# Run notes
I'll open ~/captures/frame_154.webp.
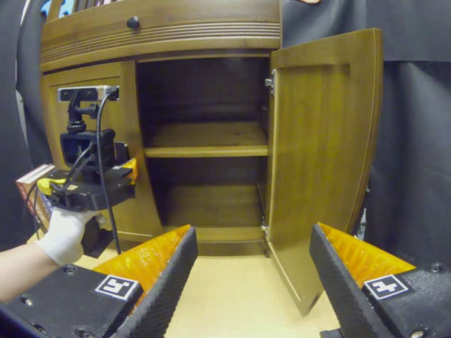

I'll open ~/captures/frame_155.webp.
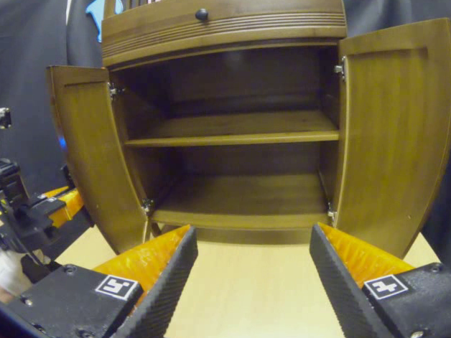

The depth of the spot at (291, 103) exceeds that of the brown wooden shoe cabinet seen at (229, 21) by 16.7 in.
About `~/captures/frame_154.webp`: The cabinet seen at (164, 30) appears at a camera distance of 14.6 in.
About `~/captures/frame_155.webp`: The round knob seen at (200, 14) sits 14.8 in from the camera.
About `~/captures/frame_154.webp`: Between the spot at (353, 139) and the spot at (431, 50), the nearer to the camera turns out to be the spot at (353, 139).
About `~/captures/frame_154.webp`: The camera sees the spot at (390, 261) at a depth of 3.3 in.
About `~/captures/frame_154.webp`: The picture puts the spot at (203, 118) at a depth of 33.0 in.
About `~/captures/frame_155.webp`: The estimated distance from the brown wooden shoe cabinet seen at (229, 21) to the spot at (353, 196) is 20.3 in.
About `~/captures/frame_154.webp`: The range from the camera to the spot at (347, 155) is 8.6 in.
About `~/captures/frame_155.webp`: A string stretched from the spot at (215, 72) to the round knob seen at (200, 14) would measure 16.8 in.
